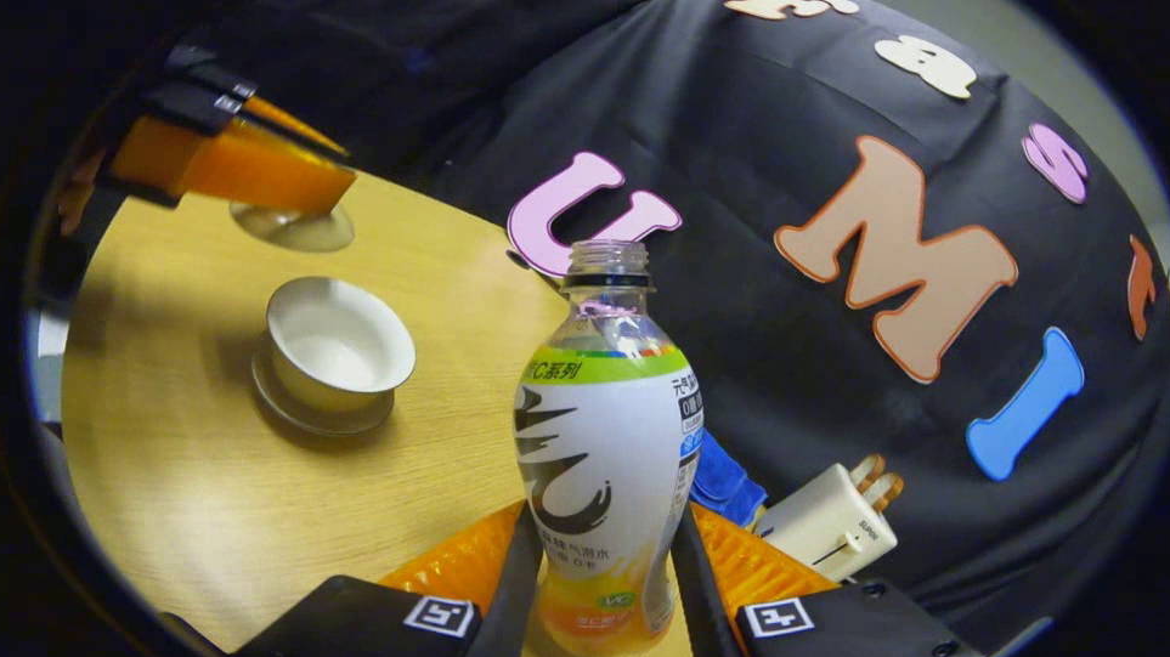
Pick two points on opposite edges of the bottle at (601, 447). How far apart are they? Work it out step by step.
Real size ≈ 4.9 cm
Opposite edges: (516, 447), (699, 447)
Size in pixels = 699 - 516 = 183 px
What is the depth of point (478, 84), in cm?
75.6
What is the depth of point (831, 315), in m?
0.540
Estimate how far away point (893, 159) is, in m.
0.475
